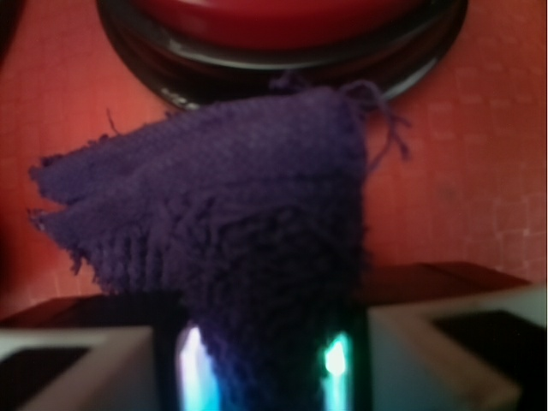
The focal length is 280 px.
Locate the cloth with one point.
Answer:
[240, 196]

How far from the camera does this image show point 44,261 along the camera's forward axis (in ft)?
0.234

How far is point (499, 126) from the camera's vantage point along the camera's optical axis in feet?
0.209

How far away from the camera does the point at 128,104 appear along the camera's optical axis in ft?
0.230

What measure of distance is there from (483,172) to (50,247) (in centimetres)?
11.0

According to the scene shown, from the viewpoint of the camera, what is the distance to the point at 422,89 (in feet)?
0.213

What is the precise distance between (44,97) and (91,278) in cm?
5.1

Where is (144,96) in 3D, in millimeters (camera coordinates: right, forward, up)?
(-29, 70, 29)

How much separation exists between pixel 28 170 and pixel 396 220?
0.095 metres

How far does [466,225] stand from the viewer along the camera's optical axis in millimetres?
64

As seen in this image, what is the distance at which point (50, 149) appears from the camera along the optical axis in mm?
71

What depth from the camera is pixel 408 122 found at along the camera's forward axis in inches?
2.56

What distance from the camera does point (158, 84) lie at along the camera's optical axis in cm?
5.8

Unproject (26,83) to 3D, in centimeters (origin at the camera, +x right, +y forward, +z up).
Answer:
(-6.6, 7.2, 3.5)
